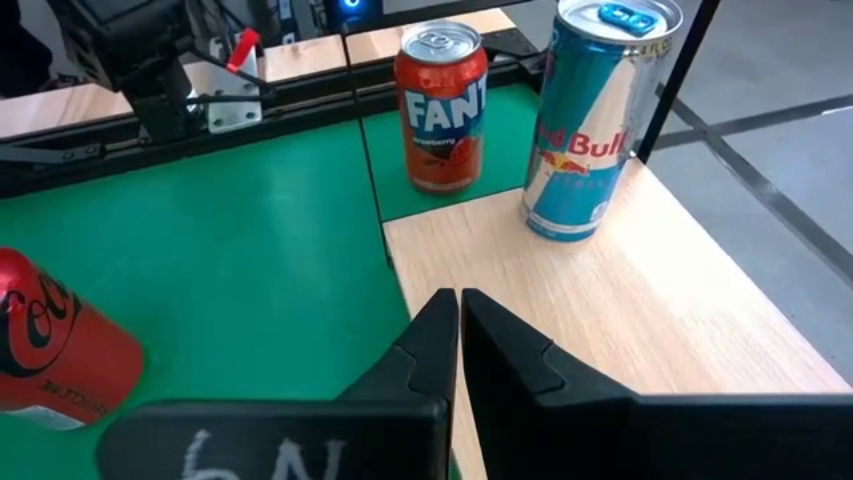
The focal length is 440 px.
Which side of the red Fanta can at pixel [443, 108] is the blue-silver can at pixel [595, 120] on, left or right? Right.
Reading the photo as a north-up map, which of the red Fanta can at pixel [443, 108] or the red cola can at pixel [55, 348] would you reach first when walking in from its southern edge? The red cola can.
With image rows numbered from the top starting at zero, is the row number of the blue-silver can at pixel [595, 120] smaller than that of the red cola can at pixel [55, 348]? Yes.
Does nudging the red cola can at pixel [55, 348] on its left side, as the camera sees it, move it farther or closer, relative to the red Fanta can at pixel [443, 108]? Closer.
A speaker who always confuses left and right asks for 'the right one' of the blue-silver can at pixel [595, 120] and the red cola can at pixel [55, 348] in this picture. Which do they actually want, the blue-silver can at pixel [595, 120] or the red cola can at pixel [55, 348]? The red cola can.
